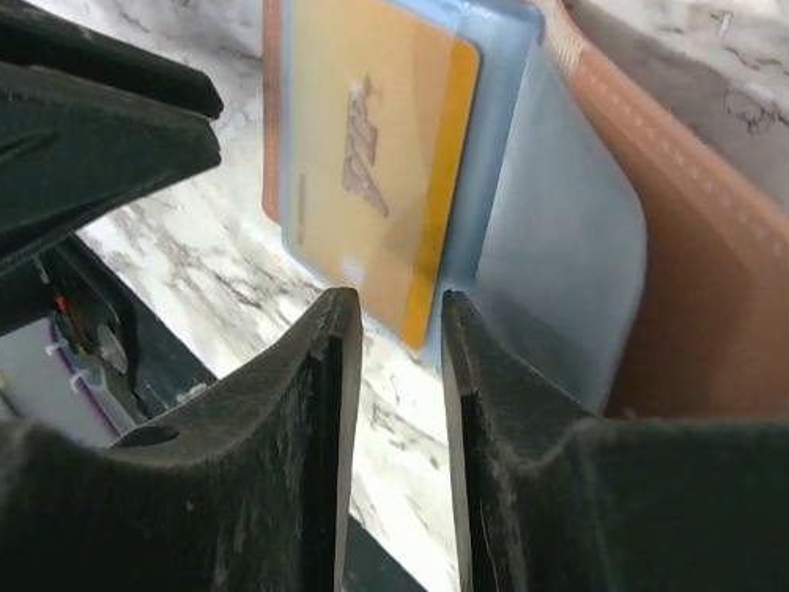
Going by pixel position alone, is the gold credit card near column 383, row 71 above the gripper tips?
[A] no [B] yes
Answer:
B
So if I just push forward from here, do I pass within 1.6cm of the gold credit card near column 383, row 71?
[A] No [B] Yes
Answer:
A
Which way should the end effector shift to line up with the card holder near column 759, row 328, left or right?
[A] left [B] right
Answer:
B
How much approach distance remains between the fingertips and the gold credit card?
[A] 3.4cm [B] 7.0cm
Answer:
A
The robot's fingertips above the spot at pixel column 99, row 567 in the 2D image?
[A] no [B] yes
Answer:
B
